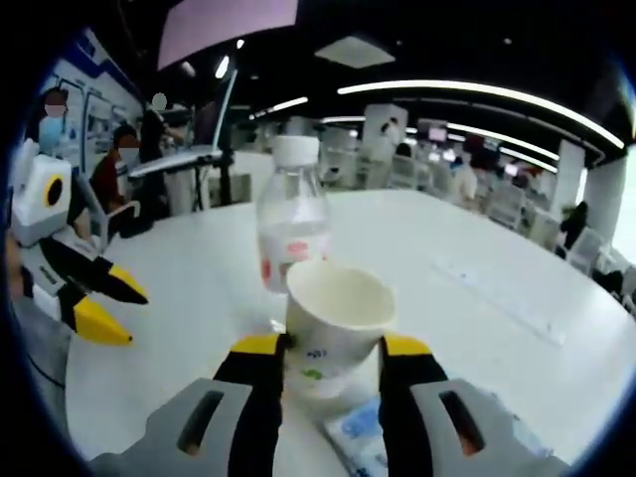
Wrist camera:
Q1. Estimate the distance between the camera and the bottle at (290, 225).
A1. 13.6 cm

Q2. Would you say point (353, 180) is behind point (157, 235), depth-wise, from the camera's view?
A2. yes

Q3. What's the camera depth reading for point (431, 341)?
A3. 19.1 cm

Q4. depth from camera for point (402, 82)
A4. 304.9 cm

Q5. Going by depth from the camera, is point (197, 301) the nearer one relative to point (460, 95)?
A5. yes

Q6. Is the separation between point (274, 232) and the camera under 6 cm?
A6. no

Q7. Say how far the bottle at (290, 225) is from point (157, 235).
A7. 40.3 cm

